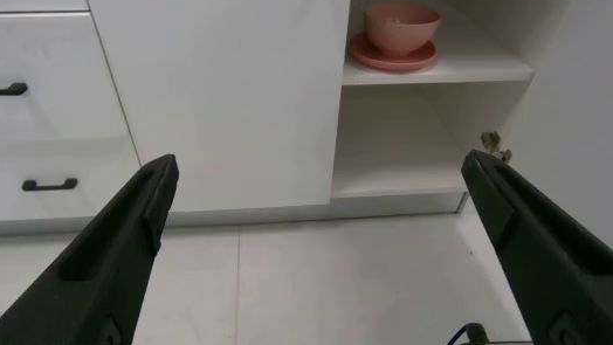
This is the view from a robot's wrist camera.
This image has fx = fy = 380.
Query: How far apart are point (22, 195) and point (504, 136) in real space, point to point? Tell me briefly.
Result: Straight-line distance, point (22, 195) to point (504, 136): 40.1 inches.
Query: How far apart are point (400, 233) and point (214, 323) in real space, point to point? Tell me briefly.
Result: Straight-line distance, point (400, 233) to point (214, 323): 19.1 inches.
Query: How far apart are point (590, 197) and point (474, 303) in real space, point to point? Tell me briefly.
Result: Straight-line distance, point (590, 197) to point (474, 303): 12.2 inches.
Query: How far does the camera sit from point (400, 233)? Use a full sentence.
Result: Looking through the camera, point (400, 233) is about 37.3 inches away.
